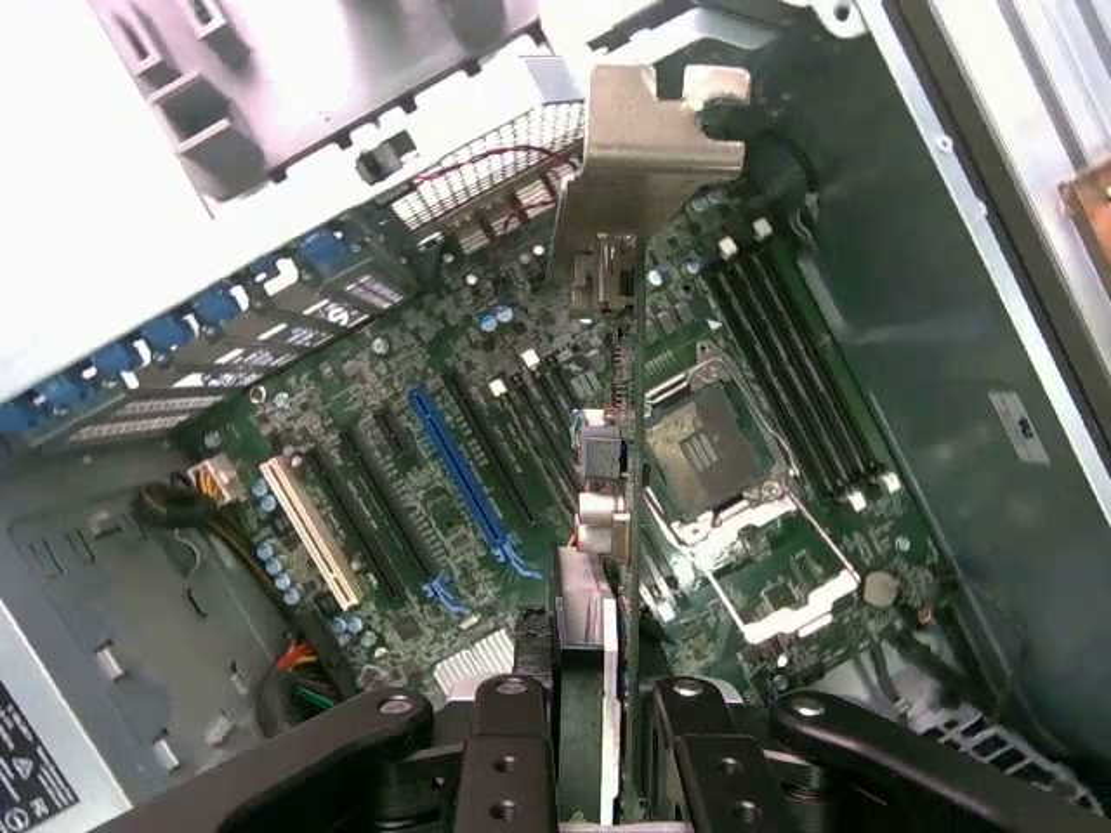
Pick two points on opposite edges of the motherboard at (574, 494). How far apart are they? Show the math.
Physical size: about 30.8 cm
Edges: (318, 613), (844, 370)
Apparent size = sqrt((844 - 318)^2 + (613 - 370)^2) = 579 px
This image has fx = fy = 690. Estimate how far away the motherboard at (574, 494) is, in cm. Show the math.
Distance = focal length * physical size / apparent size = 690 * 30.8 / 579 = 36.7 cm
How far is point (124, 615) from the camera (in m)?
0.259
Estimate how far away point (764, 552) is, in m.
0.367
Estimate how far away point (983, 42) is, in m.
0.381
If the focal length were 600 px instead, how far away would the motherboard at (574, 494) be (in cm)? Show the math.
Distance = focal length * physical size / apparent size = 600 * 30.8 / 579 = 31.9 cm
